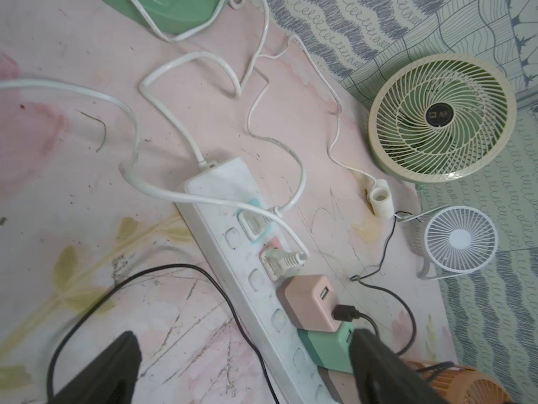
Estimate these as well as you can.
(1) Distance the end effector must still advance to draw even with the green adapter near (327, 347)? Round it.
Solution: Still 3 in.
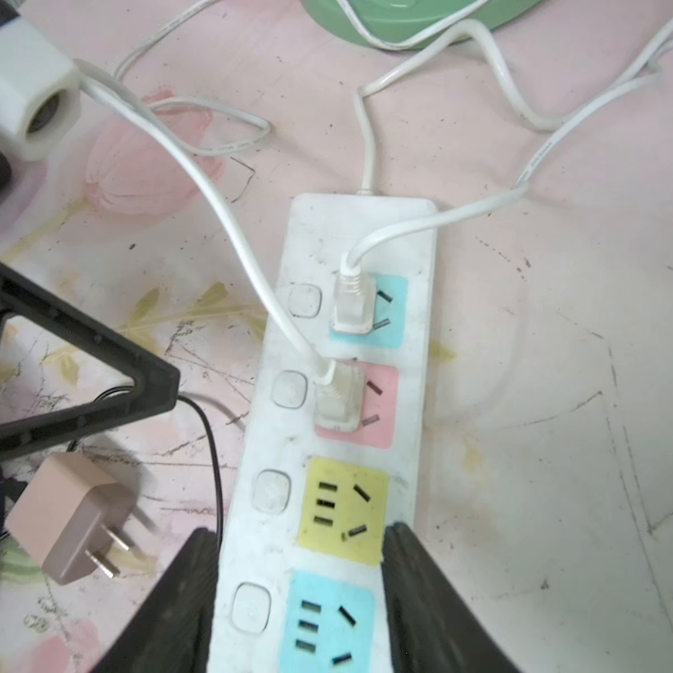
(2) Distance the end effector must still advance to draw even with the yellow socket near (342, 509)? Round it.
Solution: Still 2 in.
